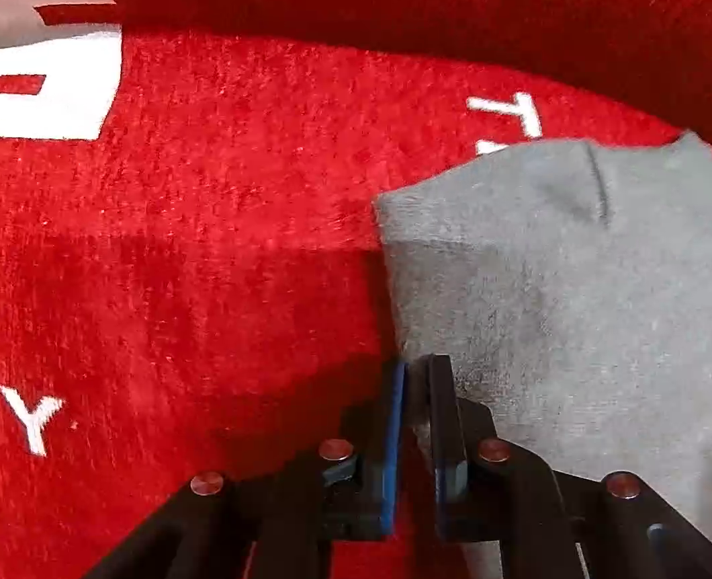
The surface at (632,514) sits 53 millimetres from the camera.
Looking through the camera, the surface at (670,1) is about 103 millimetres away.
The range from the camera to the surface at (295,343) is 143 millimetres.
